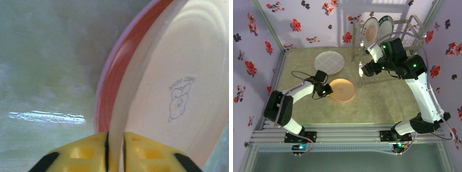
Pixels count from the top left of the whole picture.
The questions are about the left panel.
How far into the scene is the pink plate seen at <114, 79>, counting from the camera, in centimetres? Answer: 12.1
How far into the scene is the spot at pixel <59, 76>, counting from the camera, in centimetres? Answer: 10.4
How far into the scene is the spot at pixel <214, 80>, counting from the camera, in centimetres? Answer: 14.5
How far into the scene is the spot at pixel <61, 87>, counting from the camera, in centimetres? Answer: 10.8
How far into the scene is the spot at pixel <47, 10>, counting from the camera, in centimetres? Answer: 8.7
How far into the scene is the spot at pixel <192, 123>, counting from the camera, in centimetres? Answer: 14.4
